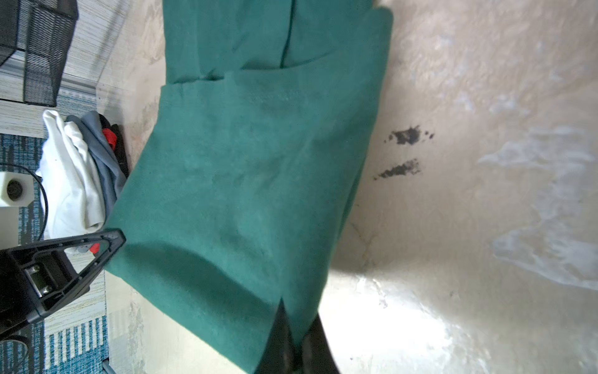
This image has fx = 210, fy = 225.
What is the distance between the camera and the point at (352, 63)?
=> 12.5cm.
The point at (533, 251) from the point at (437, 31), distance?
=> 10.5cm.
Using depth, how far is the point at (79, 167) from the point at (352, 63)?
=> 50.5cm.
